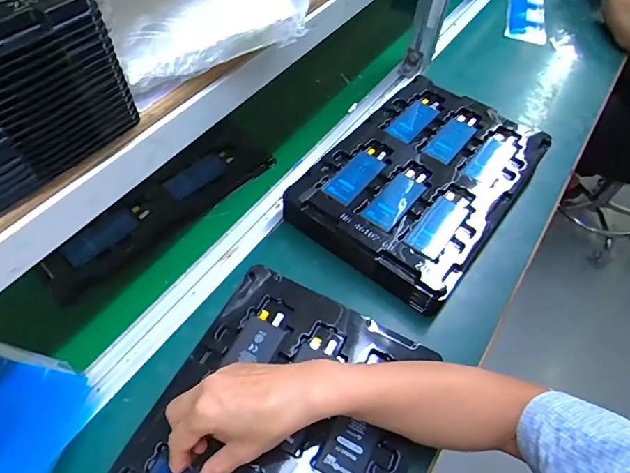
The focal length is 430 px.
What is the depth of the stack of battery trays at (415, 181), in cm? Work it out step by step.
Opposite edges: (470, 98), (353, 267)
True size ≈ 28.8 cm
Apparent size = √((470 - 353)² + (267 - 98)²) = 206 px
Distance from the camera = focal length × true size / apparent size = 430 × 28.8 / 206 = 60.1 cm
